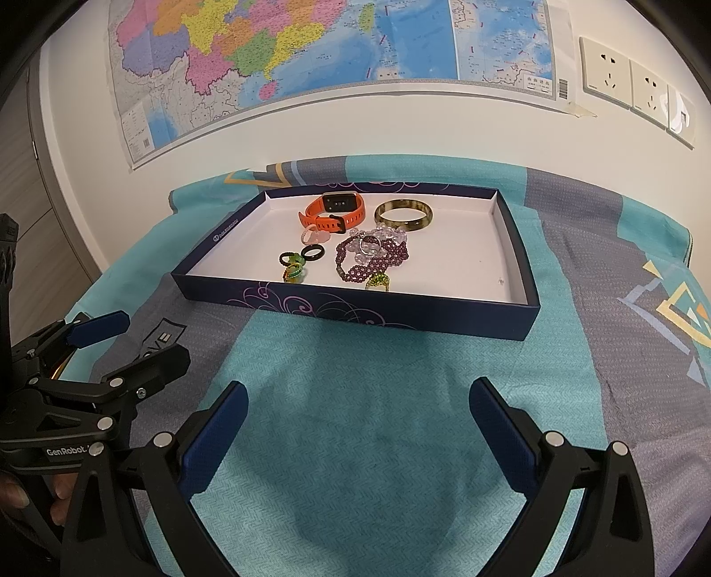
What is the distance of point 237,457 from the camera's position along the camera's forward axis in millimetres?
124

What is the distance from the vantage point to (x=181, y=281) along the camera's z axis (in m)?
0.21

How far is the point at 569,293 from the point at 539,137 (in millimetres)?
237

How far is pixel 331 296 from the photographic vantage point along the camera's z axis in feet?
0.56

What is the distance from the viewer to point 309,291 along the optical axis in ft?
0.57

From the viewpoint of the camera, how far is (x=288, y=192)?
32.9 centimetres

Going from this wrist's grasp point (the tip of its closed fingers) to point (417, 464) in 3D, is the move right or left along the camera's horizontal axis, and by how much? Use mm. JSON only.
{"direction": "right", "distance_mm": 28}

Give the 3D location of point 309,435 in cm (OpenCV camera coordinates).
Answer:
(-2.5, 6.8, 13.2)

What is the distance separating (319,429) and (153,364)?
0.09 m

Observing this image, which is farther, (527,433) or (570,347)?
(570,347)

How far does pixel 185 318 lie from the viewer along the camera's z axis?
214 mm

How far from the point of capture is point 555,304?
0.556 feet

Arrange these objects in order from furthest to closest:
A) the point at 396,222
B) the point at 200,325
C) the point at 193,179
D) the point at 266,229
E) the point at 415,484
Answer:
the point at 193,179, the point at 266,229, the point at 396,222, the point at 200,325, the point at 415,484

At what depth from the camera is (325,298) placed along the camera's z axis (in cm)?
17.4

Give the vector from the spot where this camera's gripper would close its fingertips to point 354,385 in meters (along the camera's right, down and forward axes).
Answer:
(-0.002, 0.008, 0.022)

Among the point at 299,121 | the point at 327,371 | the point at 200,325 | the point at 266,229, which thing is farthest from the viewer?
the point at 299,121

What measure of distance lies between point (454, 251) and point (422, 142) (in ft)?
0.65

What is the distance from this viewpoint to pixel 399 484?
0.355 ft

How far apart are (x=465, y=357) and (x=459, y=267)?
8.8 centimetres

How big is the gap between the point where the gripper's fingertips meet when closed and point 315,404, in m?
0.04

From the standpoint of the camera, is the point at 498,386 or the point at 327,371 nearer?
the point at 498,386

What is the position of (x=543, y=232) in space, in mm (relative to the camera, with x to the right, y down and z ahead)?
(197, -79, 232)

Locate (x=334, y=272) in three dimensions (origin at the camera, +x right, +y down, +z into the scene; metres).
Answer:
(-0.019, -0.029, 0.227)

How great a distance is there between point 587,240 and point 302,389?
31.6cm

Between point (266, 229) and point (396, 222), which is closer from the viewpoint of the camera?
point (396, 222)

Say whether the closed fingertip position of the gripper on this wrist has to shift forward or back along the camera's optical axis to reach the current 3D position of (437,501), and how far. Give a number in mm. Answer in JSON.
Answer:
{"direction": "back", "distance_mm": 31}
